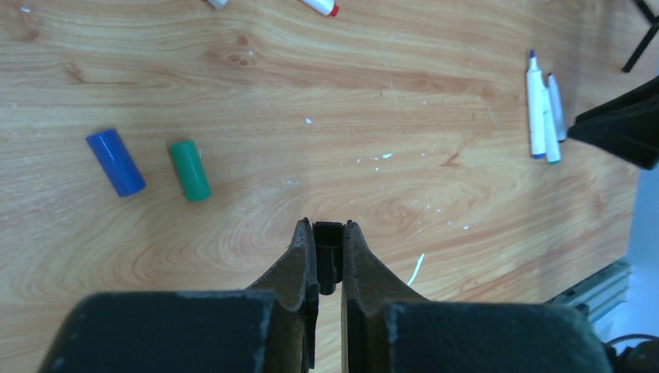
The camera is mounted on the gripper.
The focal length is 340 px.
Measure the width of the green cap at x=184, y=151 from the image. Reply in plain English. To fit around the green cap at x=184, y=151, the fingers should spread 1.2 cm.
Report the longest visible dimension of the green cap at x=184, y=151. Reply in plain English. The actual length of the green cap at x=184, y=151 is close to 3.1 cm.
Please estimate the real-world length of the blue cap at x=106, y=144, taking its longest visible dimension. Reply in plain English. A ruler laid along the blue cap at x=106, y=144 would read about 3.0 cm.
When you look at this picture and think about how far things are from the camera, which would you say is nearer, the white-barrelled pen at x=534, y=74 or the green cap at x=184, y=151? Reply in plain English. Measured from the camera, the closer of the white-barrelled pen at x=534, y=74 and the green cap at x=184, y=151 is the green cap.
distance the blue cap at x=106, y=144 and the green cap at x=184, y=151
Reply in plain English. The actual distance between the blue cap at x=106, y=144 and the green cap at x=184, y=151 is close to 3.3 cm.
